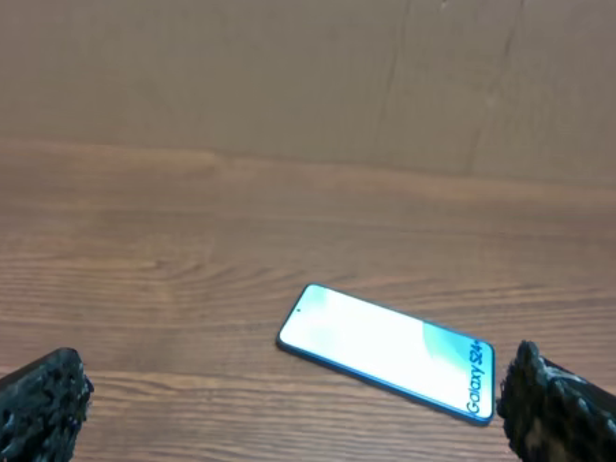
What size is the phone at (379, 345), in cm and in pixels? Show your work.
Actual span ~ 15.8 cm
Edge pixels: (290, 313), (493, 387)
Span in the image = sqrt((493 - 290)**2 + (387 - 313)**2) = 216 px
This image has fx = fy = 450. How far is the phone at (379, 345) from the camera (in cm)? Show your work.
Depth = focal length * actual span / span in the image = 450 * 15.8 / 216 = 32.9 cm
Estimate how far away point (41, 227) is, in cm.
43.1
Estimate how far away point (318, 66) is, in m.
0.576
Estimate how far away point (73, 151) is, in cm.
58.0
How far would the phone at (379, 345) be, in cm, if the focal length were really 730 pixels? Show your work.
Depth = focal length * actual span / span in the image = 730 * 15.8 / 216 = 53.4 cm
